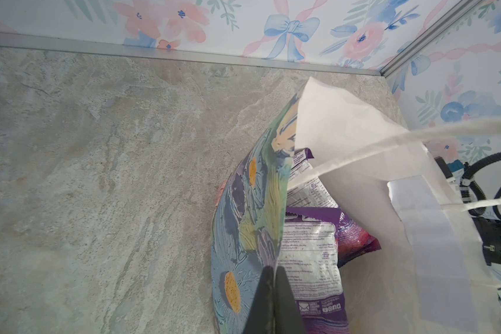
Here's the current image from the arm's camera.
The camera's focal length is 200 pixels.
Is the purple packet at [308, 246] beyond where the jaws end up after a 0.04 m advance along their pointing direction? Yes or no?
Yes

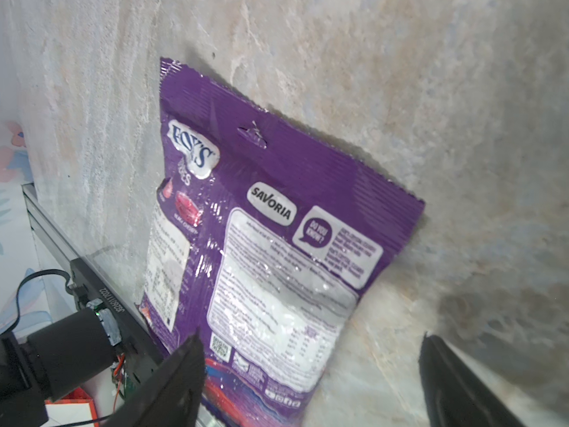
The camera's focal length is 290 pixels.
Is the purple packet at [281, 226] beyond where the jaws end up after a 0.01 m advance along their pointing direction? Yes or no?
Yes

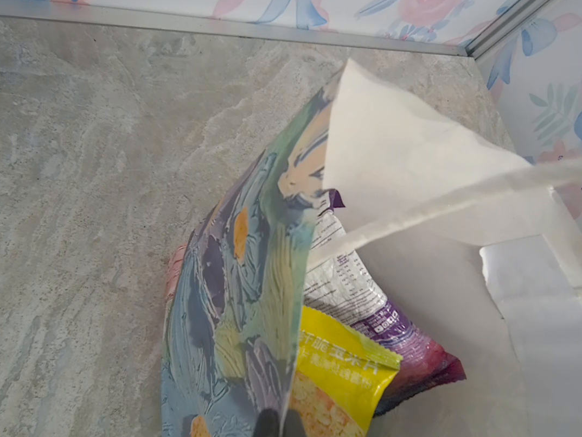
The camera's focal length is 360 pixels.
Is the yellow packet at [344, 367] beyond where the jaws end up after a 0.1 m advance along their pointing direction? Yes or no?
No

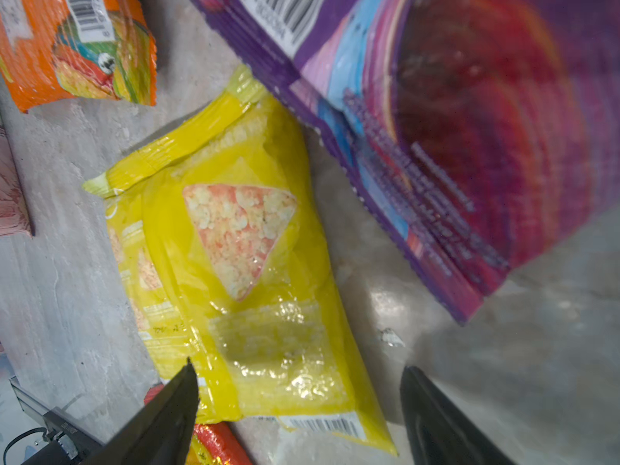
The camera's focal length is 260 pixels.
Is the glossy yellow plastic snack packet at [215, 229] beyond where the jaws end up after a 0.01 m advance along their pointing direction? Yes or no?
Yes

